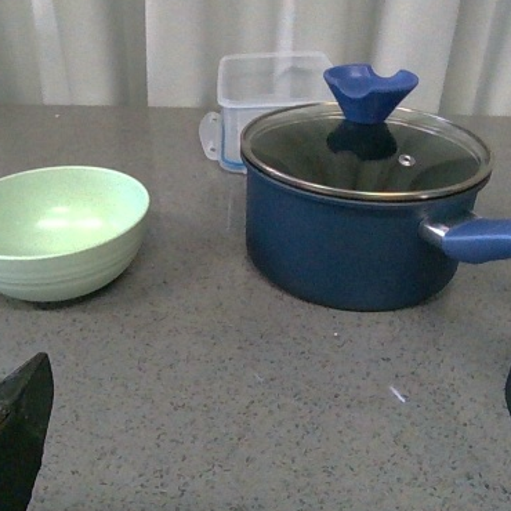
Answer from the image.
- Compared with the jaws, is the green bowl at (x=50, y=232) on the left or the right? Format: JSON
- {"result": "left"}
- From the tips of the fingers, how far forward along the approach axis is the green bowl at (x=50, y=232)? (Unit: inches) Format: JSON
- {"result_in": 12.0}
